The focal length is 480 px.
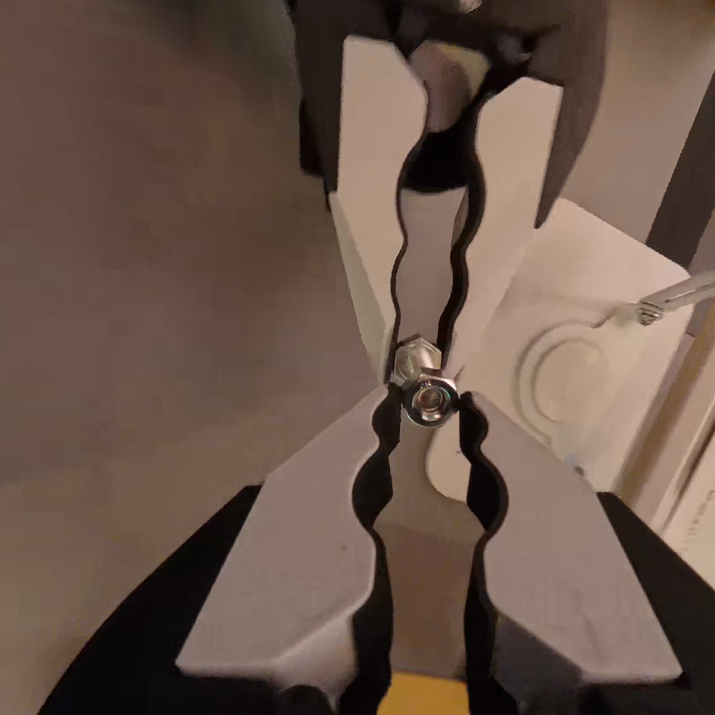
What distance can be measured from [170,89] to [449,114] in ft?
0.60

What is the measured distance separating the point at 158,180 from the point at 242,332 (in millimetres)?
91

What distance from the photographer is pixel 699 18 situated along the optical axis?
0.35 metres

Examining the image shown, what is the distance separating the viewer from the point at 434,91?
0.19 m

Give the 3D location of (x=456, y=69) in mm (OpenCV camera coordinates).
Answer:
(36, -93, 180)

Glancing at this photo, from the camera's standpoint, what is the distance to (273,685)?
0.06m

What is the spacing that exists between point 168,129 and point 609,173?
283 mm

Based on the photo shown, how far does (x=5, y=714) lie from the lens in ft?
1.03

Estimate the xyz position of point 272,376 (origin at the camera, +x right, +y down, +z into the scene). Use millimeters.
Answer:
(-52, 18, 326)

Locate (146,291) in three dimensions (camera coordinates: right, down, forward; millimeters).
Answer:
(-117, -31, 312)

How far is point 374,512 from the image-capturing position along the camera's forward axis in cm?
10.2

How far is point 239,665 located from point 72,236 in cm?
29.7

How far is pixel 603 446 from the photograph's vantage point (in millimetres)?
363

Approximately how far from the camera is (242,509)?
0.09 metres

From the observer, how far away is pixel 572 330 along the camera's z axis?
34.6cm

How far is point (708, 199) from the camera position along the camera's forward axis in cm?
36.4

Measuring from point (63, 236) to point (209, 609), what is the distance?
0.29 m
